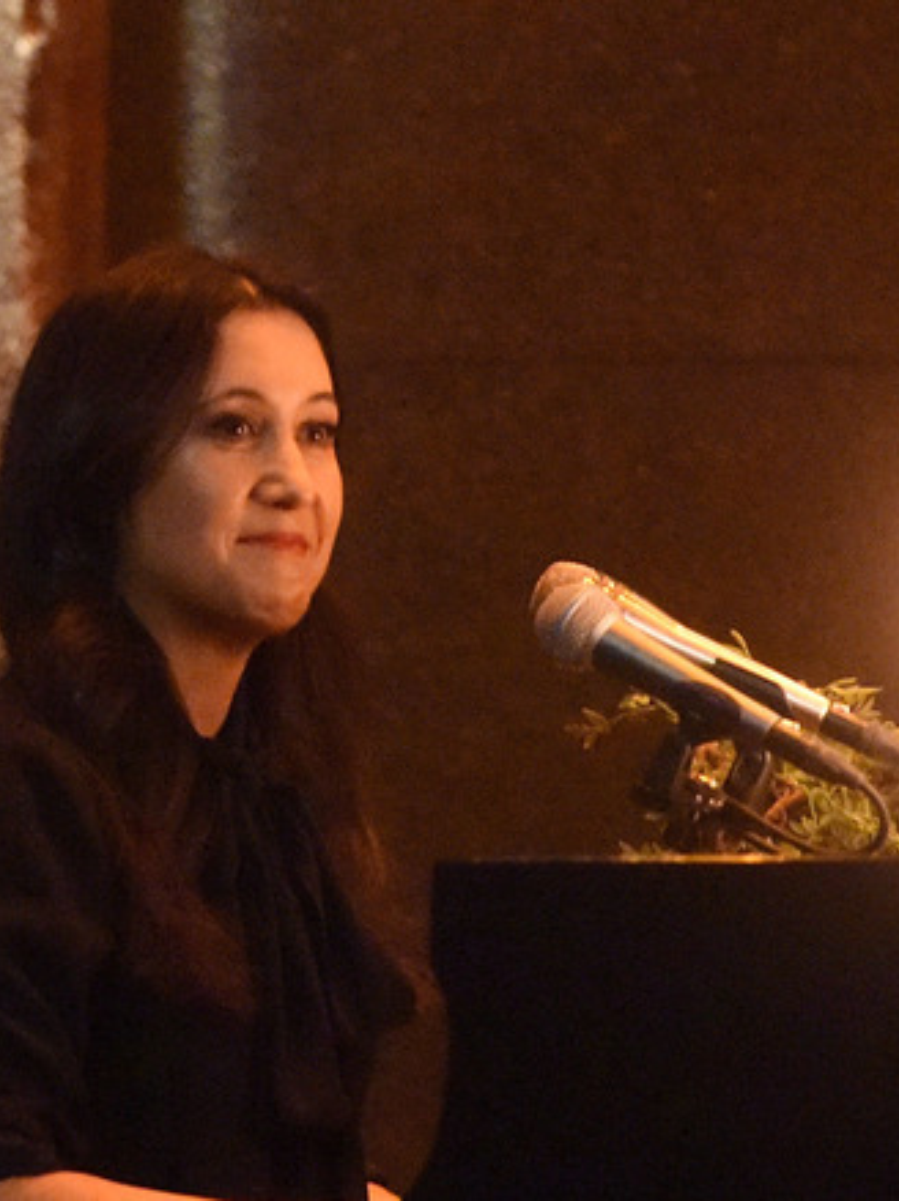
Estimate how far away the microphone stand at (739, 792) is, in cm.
700.0
